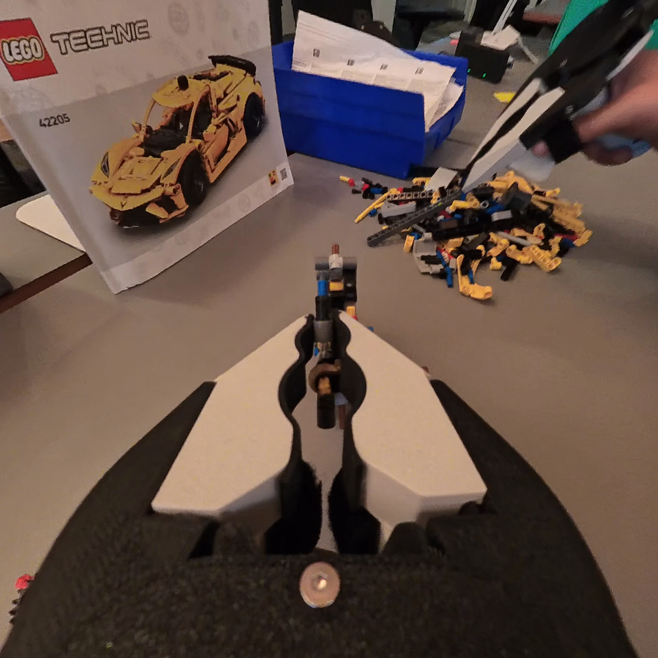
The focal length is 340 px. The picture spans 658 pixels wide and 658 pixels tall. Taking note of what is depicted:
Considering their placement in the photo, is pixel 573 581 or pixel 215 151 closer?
pixel 573 581

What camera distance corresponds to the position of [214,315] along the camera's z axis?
29.5 centimetres

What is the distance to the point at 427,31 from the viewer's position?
4633mm

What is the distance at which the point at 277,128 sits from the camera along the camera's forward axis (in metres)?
0.42

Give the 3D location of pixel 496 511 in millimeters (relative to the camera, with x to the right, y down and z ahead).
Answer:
(31, 34, 62)

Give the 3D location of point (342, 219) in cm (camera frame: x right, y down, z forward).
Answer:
(1.5, -12.7, 40.9)

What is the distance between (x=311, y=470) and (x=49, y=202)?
1.444 ft

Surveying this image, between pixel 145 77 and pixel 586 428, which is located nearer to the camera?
pixel 586 428

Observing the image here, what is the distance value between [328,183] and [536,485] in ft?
1.52

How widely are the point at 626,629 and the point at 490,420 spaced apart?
11.8 cm

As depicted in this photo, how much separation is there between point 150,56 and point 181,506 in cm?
33.4

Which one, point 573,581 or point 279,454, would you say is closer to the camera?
point 573,581

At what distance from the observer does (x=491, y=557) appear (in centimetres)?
5.5

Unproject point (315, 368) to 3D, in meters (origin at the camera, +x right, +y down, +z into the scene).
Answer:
(-0.006, 0.017, 0.138)

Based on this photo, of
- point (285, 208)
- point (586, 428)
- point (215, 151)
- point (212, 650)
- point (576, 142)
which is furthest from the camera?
point (285, 208)

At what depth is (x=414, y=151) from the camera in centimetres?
44.8

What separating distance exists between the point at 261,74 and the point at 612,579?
50.0 cm

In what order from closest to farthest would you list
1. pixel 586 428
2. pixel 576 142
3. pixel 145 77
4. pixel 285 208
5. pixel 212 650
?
pixel 212 650 < pixel 586 428 < pixel 145 77 < pixel 576 142 < pixel 285 208

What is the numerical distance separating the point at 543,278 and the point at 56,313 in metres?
0.45

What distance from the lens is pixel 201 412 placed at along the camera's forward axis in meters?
0.08

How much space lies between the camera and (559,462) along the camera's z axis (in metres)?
0.22

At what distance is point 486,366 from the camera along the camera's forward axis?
0.27m

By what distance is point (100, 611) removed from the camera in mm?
47
